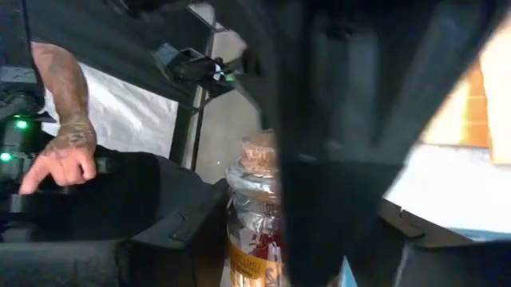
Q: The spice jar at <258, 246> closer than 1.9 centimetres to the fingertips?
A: No
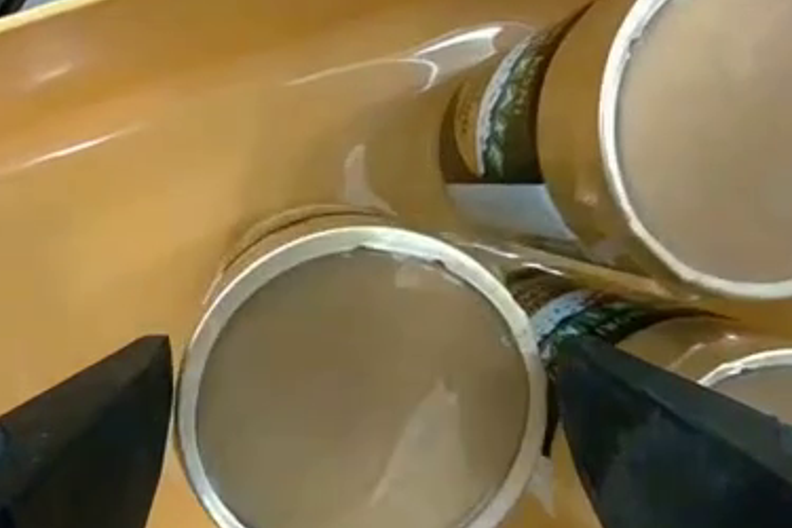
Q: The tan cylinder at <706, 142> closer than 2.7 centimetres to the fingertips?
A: No
